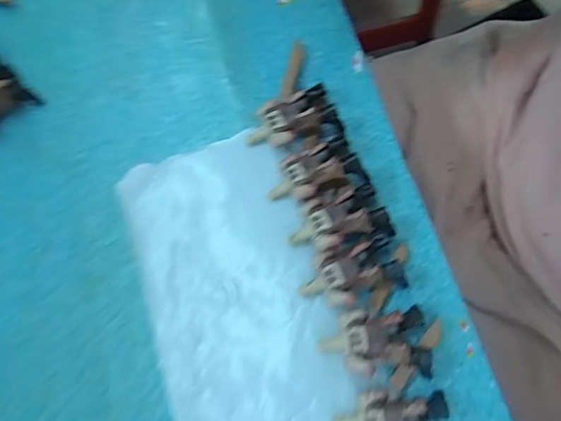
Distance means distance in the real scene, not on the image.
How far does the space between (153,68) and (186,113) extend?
0.136 feet

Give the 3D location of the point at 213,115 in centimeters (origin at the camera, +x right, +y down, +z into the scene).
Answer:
(-4.6, -6.5, 32.2)

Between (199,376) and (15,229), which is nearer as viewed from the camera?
(199,376)

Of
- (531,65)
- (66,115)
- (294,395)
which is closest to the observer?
(294,395)

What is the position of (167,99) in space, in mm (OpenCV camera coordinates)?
(-78, -76, 325)

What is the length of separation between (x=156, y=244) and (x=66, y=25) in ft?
0.605

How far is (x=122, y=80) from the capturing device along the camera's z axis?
32.9 centimetres

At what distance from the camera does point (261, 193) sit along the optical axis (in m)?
0.299

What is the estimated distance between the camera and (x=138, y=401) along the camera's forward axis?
26.5cm

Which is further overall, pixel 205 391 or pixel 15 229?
pixel 15 229

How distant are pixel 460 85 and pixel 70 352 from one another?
0.397m

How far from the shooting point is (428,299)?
28.1cm

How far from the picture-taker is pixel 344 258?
27.3 cm

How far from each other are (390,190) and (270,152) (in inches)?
3.18

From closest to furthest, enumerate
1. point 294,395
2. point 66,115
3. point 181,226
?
1. point 294,395
2. point 181,226
3. point 66,115

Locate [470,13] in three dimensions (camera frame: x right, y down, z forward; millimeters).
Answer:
(486, -504, 1204)

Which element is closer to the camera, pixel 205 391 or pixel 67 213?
pixel 205 391

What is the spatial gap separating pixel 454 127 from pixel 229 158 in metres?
0.237

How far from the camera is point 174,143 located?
0.315m

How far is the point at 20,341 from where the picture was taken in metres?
0.275

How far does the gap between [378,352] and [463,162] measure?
0.808 feet

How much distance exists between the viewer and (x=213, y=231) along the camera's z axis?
291mm

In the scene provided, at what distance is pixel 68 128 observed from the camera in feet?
1.047
